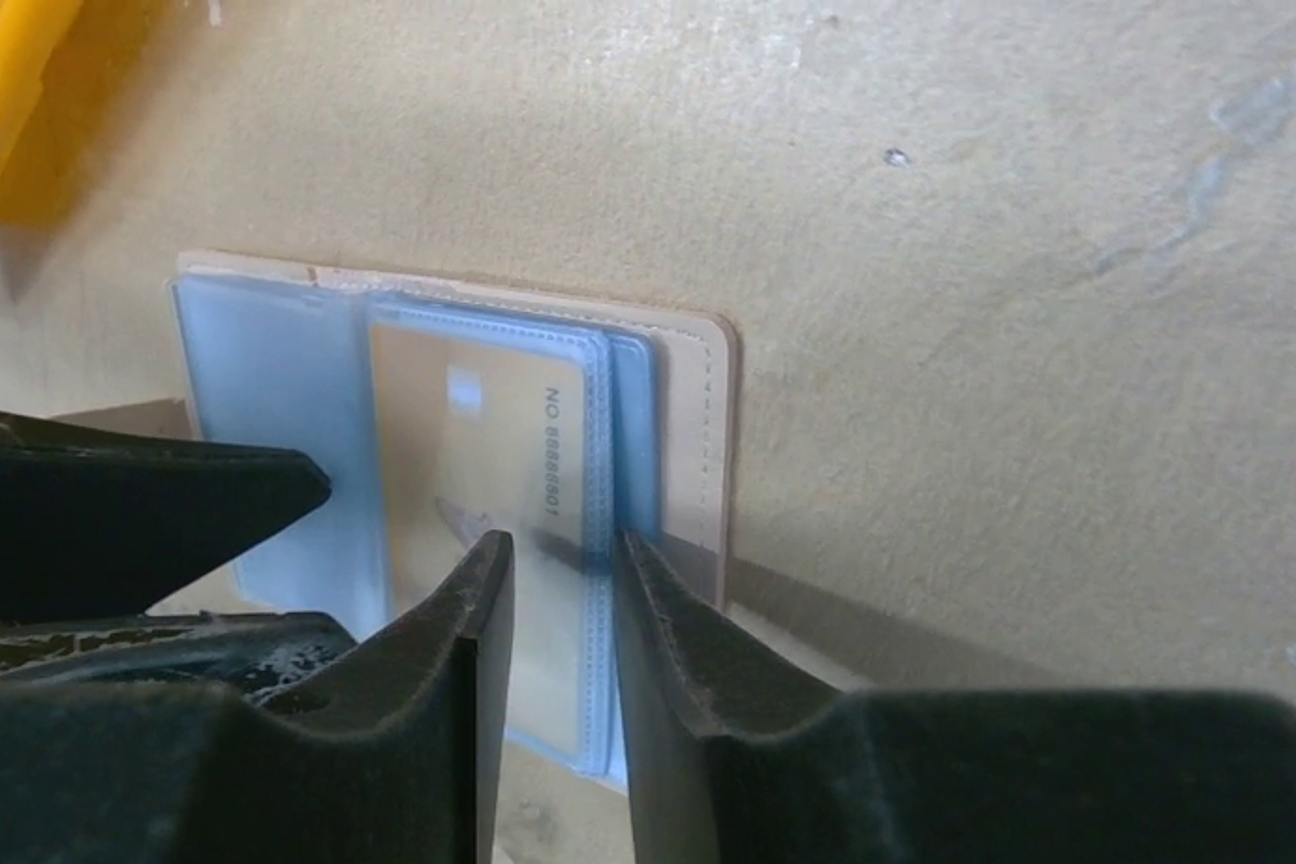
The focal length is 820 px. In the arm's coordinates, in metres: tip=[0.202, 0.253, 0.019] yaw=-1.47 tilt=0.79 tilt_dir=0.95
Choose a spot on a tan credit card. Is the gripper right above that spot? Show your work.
Tan credit card: pixel (478, 402)
Going straight down, the gripper lands at: (589, 531)
Gap right in the picture ≈ -0.027 m
Gap up in the picture ≈ 0.020 m
Picture right, in the arm's axes = (cos(yaw), sin(yaw)) = (cos(-1.47), sin(-1.47)) = (0.101, -0.995)
Picture up, in the arm's axes = (-sin(yaw), cos(yaw)) = (0.995, 0.101)
Move = gap right × picture right + gap up × picture up = -0.027 × (0.101, -0.995) + 0.020 × (0.995, 0.101) = (0.017, 0.029) m
Target = tip + move = (0.202, 0.253) + (0.017, 0.029) = (0.219, 0.282) m
Distance to move = √(0.017² + 0.029²) = 0.034 m
Lined up (within 0.02 m)? 0.034 ≥ 0.02, so no
